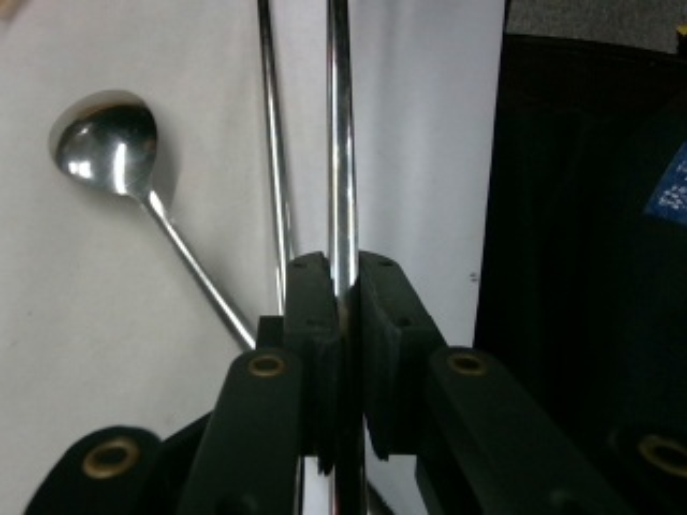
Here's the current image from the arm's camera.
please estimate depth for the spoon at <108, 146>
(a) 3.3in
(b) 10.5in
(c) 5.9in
(c)
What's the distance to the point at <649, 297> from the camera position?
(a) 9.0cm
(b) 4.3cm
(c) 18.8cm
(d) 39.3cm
(c)
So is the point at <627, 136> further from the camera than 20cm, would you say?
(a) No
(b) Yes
(b)
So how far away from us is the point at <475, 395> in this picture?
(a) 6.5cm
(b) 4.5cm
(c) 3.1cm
(a)
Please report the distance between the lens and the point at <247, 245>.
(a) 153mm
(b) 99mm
(a)
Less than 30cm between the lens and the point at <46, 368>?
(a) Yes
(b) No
(a)
